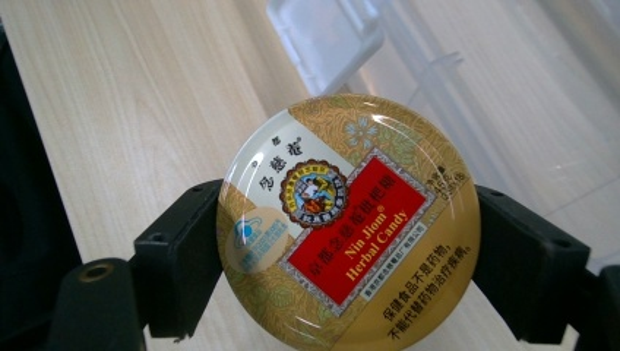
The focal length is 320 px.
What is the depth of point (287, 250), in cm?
7.2
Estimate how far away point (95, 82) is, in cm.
23.0
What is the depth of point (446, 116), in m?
0.229
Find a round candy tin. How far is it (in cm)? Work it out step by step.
Position in the image: (350, 215)
Endpoints: (218, 222), (478, 222)
Size in pixels = 478 - 218 = 260 px
Real size: about 6.0 cm
Distance from the camera = focal length * real size / size in pixels = 320 * 6.0 / 260 = 7.4 cm
